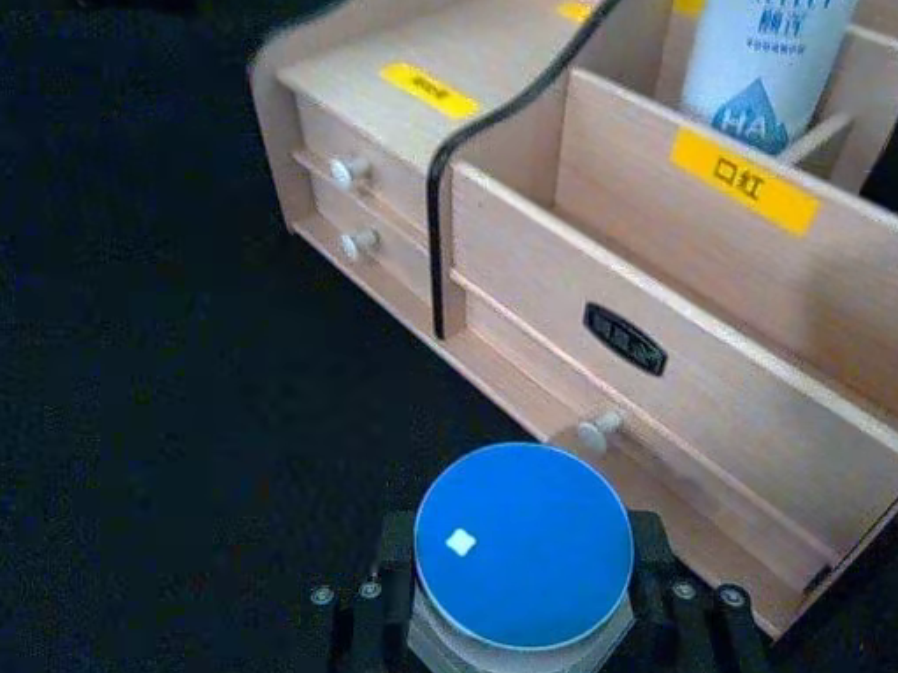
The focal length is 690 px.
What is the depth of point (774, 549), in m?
0.210
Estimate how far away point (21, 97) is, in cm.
42.9
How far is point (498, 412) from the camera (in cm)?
27.0
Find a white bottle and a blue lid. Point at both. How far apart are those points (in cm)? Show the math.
White bottle: pixel (782, 7), depth ≈ 19.6 cm
Blue lid: pixel (522, 545), depth ≈ 15.2 cm
Gap in the image plane ≈ 15.8 cm
Depth gap = 19.6 - 15.2 = 4.4 cm
Straight-line distance = √(gap in the image plane² + depth gap²) = √(15.8² + 4.4²) = 16.4 cm
